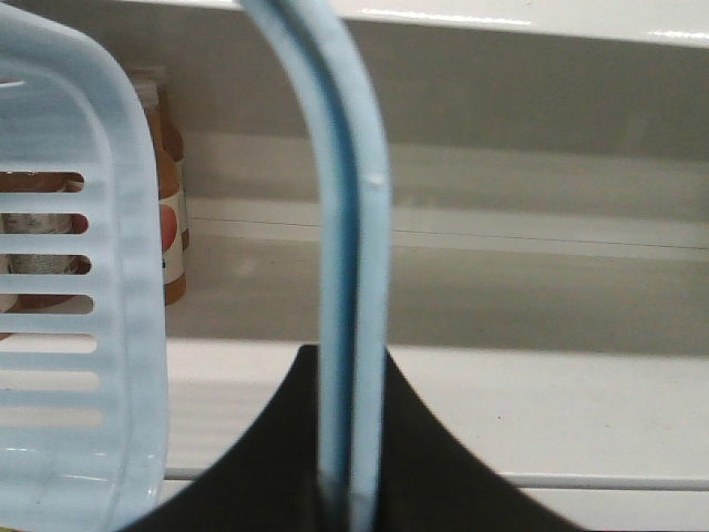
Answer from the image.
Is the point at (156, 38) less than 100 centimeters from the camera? Yep.
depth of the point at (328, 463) About 7.9 centimeters.
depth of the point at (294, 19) About 7.7 centimeters.
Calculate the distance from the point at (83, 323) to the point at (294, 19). About 19.4 centimeters.
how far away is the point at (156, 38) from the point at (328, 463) About 56.5 centimeters.
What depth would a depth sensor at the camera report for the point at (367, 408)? About 8.5 centimeters.
